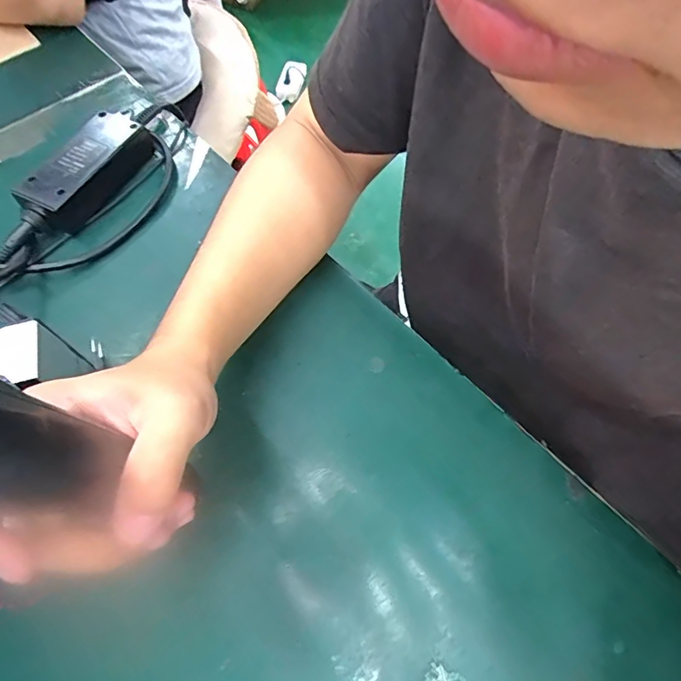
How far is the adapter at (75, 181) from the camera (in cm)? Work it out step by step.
Endpoints: (38, 227), (145, 128)
Actual span ~ 12.7 cm
Span in the image = sqrt((145 - 38)**2 + (227 - 128)**2) = 146 px
Focal length ~ 470 px
Depth = focal length * actual span / span in the image = 470 * 12.7 / 146 = 40.9 cm
